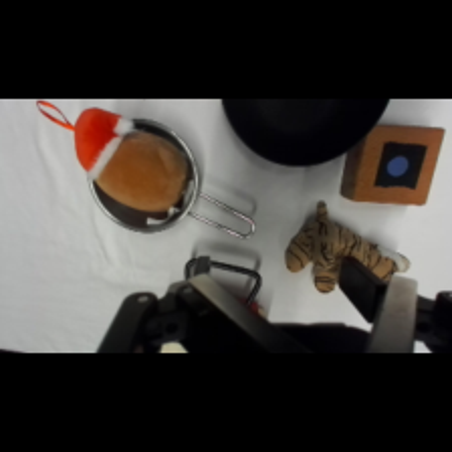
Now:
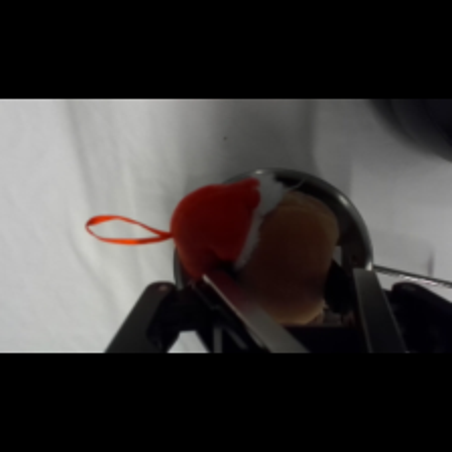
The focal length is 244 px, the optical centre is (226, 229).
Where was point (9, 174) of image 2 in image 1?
out of view
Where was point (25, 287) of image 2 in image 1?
out of view
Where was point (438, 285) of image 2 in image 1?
[251, 224]
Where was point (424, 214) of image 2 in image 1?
[253, 180]
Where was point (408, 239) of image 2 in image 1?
[242, 192]
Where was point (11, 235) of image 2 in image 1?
out of view
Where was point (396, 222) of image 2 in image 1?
[236, 180]
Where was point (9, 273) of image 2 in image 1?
out of view
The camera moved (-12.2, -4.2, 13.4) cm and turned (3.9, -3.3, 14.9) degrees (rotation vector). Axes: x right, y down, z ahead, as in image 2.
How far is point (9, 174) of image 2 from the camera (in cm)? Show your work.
In image 1: out of view, so can't triangulate
Depth by eye: about 20.4 cm
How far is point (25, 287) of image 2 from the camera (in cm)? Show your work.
In image 1: out of view, so can't triangulate
Depth by eye: about 22.5 cm
